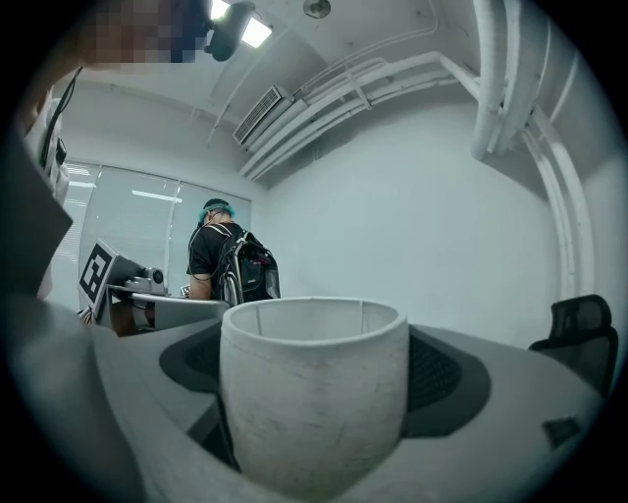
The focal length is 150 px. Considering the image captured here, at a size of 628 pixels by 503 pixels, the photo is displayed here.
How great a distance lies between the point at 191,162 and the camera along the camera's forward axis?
5.286ft

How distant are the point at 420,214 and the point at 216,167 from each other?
8.847ft

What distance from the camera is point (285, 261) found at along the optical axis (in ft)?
6.480

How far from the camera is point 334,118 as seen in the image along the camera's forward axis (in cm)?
123.4

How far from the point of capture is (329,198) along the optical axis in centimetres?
159.0

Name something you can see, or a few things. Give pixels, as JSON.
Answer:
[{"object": "black backpack", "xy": [224, 260]}, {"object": "shade", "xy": [312, 388]}]

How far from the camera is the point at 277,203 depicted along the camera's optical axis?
2.273 metres

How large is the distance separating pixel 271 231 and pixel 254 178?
0.978m

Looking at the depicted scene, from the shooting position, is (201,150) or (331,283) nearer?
(331,283)

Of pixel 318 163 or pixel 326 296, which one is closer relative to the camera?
pixel 326 296

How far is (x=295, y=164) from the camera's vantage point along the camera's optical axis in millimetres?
2086

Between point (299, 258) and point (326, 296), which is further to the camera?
point (299, 258)

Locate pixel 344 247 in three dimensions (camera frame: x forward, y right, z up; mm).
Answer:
(1398, 283, 13)

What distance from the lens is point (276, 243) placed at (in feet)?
7.112

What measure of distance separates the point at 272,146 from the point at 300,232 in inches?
47.00

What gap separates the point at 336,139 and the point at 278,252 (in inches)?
67.25

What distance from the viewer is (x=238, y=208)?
82.89 inches

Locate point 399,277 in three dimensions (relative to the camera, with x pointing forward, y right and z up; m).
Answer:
(1.039, 0.649, -0.223)
